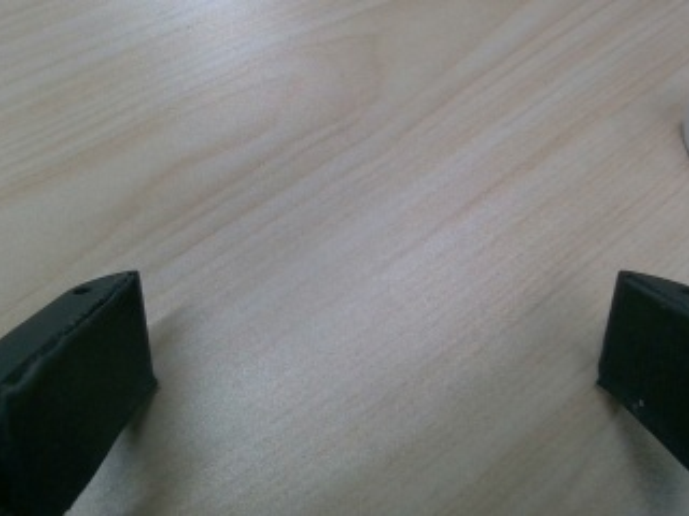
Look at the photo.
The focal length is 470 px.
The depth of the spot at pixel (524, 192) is 121 mm.
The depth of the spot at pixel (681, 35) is 149 mm.
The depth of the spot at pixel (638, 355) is 79 mm.
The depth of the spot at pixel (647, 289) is 77 mm.
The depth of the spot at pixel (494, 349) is 102 mm.
